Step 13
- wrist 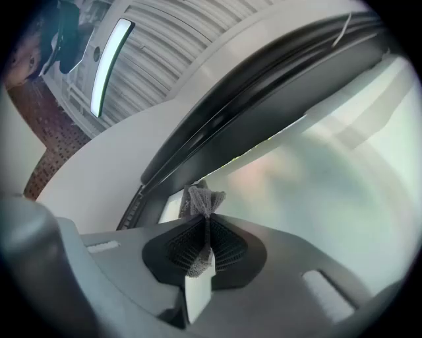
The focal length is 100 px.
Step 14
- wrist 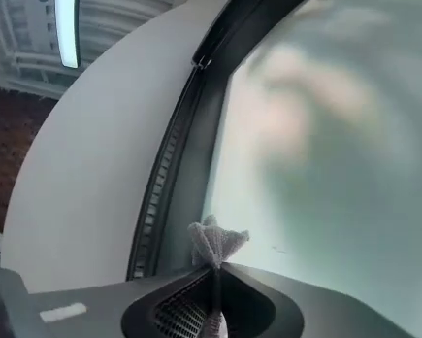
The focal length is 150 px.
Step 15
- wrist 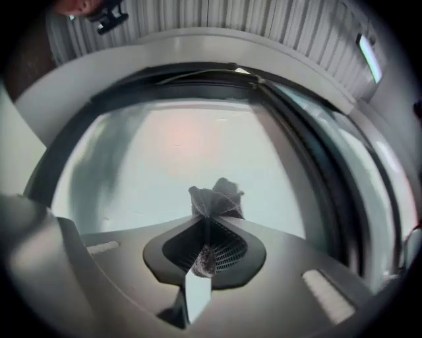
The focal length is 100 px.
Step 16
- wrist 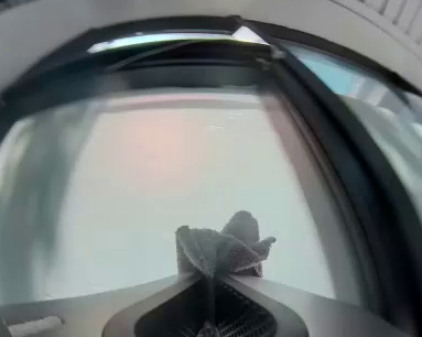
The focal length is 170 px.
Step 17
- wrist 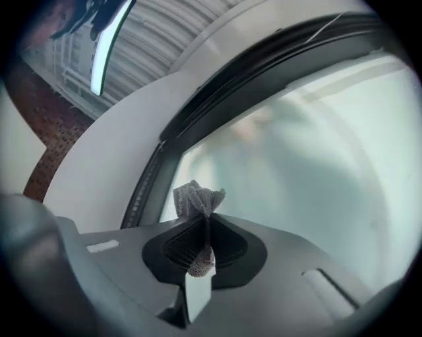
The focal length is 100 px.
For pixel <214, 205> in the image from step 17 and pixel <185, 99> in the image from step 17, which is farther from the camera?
pixel <185, 99> in the image from step 17
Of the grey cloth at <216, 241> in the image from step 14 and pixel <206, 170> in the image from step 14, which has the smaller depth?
grey cloth at <216, 241> in the image from step 14
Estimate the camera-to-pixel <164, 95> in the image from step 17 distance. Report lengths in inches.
21.2
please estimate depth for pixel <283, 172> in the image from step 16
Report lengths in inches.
10.3
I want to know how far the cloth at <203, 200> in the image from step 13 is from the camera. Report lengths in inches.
4.3
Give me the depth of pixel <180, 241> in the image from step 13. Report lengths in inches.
2.6
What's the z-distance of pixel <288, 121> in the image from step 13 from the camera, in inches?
4.8
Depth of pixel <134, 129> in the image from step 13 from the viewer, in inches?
16.1
